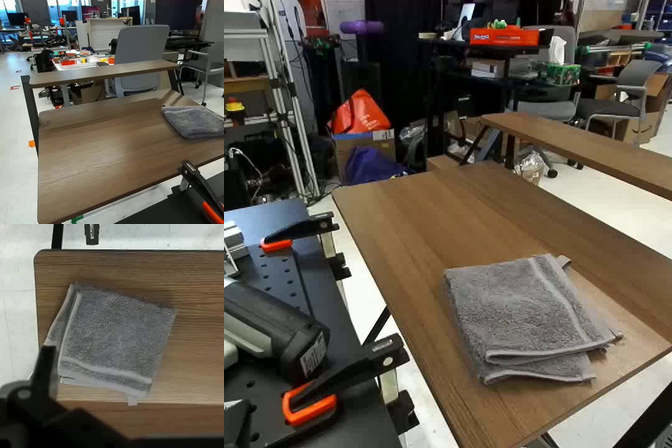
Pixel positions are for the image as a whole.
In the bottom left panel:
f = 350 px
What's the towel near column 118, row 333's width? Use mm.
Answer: 188 millimeters
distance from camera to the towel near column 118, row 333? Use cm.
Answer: 55.1 centimeters
